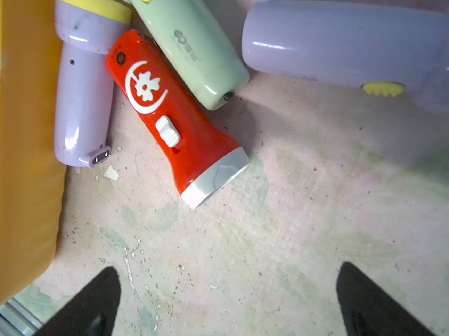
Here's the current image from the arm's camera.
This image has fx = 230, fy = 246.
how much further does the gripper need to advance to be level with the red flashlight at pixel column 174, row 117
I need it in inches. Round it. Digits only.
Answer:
3
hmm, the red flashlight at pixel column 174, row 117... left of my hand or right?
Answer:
left
